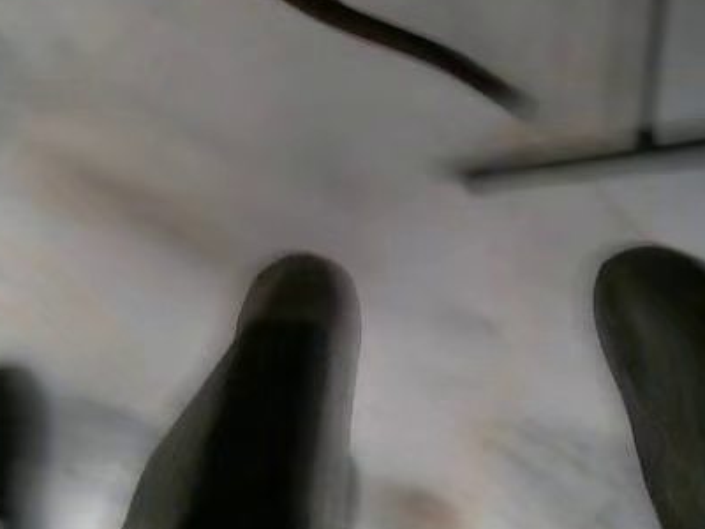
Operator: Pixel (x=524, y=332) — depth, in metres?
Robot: 0.659 m.
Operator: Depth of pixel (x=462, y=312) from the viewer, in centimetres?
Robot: 66.0 cm.
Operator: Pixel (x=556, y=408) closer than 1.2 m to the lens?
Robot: Yes.
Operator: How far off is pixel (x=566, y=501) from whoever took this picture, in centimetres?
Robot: 64.9 cm.
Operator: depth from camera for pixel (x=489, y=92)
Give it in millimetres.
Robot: 701 mm.
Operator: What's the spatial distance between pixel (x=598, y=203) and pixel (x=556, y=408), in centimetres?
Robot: 19.8 cm.
